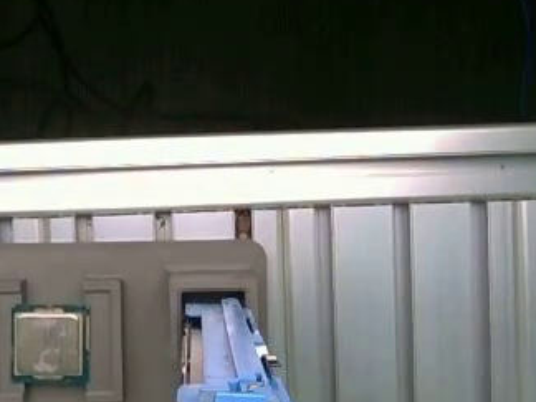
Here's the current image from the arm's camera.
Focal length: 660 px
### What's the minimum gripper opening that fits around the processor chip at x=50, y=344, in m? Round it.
0.04 metres

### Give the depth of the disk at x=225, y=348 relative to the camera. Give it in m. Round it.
0.19 metres

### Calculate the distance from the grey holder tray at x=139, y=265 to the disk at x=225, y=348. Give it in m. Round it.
0.14 metres

